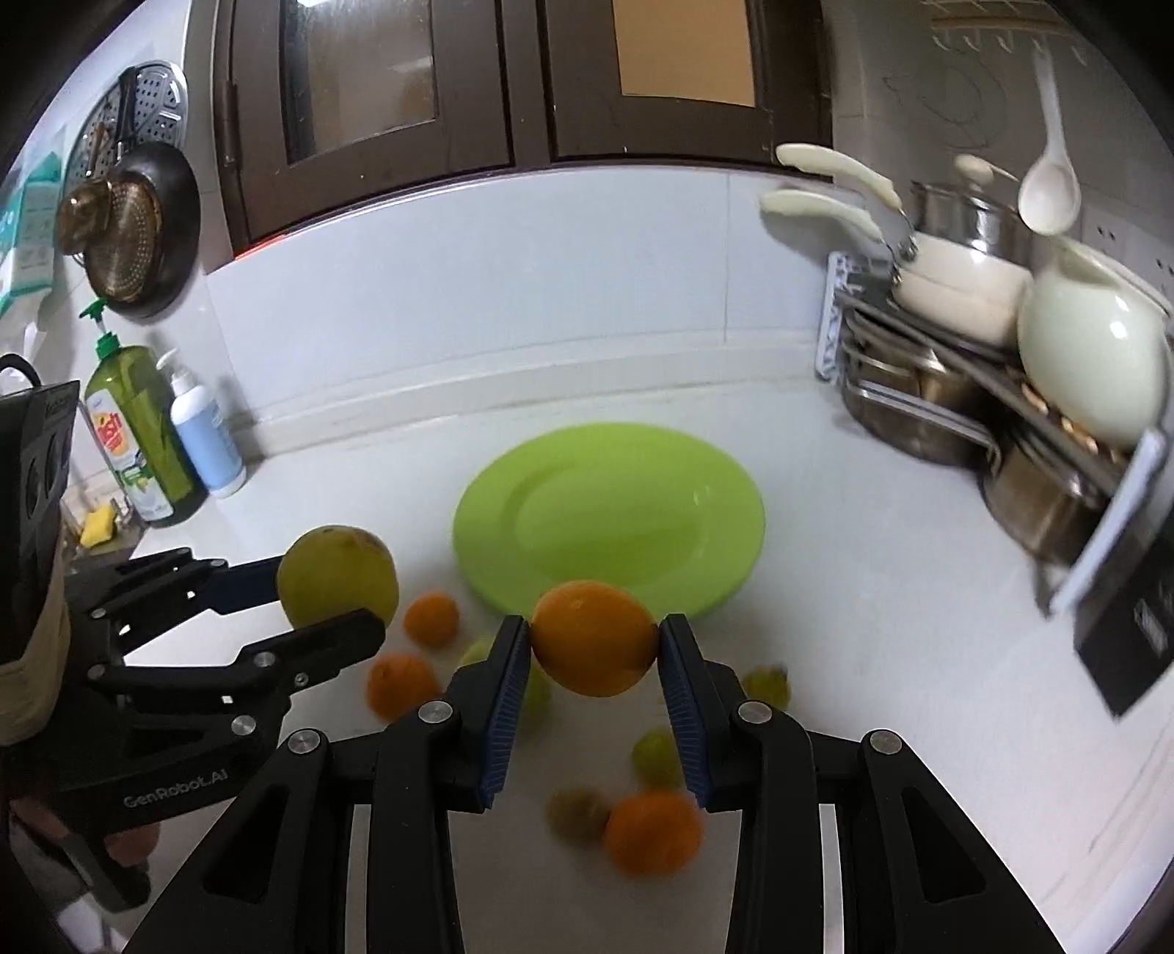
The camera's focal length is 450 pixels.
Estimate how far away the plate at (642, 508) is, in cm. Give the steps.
Physical size ≈ 22.1 cm
Edges: (454, 517), (764, 524)
Size in the image = √((764 - 454)² + (524 - 517)²) = 310 px
Depth = focal length · physical size / size in the image = 450 · 22.1 / 310 = 32.1 cm
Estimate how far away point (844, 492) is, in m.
0.345
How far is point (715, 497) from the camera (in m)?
0.331
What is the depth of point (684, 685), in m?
0.084
